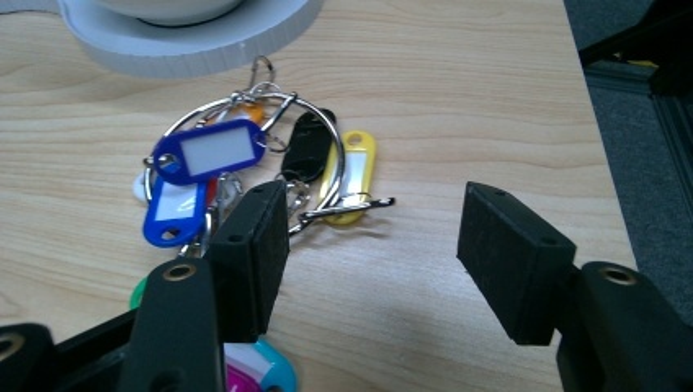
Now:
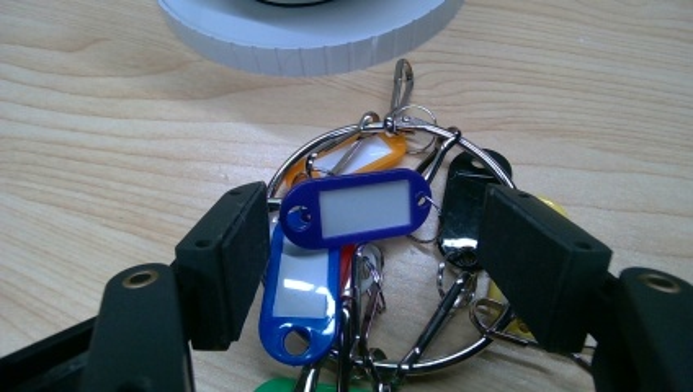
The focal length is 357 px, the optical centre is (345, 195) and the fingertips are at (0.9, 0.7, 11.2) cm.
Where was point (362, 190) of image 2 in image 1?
[213, 137]
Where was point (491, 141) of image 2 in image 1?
[328, 104]
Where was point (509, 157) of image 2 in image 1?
[338, 112]
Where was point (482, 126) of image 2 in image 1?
[323, 96]
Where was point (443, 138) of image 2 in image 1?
[284, 100]
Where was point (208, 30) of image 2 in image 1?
[112, 48]
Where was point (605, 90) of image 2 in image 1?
[413, 65]
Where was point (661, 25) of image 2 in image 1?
[455, 21]
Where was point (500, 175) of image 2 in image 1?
[327, 122]
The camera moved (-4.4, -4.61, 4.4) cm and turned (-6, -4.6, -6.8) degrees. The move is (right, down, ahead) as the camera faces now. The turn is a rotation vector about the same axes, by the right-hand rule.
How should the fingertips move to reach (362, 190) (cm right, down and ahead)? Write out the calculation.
Match in image 1: (213, 137)
Lens distortion: small
With the camera's turn undone = (213, 137) rotated by (6, 4.6, 6.8) degrees = (252, 86)
Parallax in x = 252 − 362 = -110 px
Pixels from centre = 252 − 345 = -93 px
Depth = (focal length × move right − pixels from centre × move ahead) ÷ parallax = (357 × (-4.4) − (-93) × 4.4) ÷ (-110) = (-1570.8 − (-409.2)) ÷ (-110) = -1161.6 ÷ (-110) = 10.6 cm
Right of the camera = (x − centre x) × depth ÷ focal length = (362 − 345) × 10.6 ÷ 357 = 0.5 cm
Down from the camera = (y − centre y) × depth ÷ focal length = (190 − 195) × 10.6 ÷ 357 = -0.1 cm
From the fingertips = (right, down, depth) − fingertips = (0.5, -0.1, 10.6) − (0.9, 0.7, 11.2) = (-0.4, -0.8, -0.6) cm
Between the fingers? yes
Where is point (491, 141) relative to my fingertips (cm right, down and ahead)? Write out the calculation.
Match in image 1: (328, 104)
Lens distortion: small
With the camera's turn undone = (328, 104) rotated by (6, 4.6, 6.8) degrees = (370, 63)
Parallax in x = 370 − 491 = -121 px
Pixels from centre = 370 − 345 = 25 px
Depth = (focal length × move right − pixels from centre × move ahead) ÷ parallax = (357 × (-4.4) − 25 × 4.4) ÷ (-121) = (-1570.8 − 110) ÷ (-121) = -1680.8 ÷ (-121) = 13.9 cm
Right of the camera = (x − centre x) × depth ÷ focal length = (491 − 345) × 13.9 ÷ 357 = 5.7 cm
Down from the camera = (y − centre y) × depth ÷ focal length = (141 − 195) × 13.9 ÷ 357 = -2.1 cm
From the fingertips = (right, down, depth) − fingertips = (5.7, -2.1, 13.9) − (0.9, 0.7, 11.2) = (4.8, -2.8, 2.7) cm
Between the fingers? no
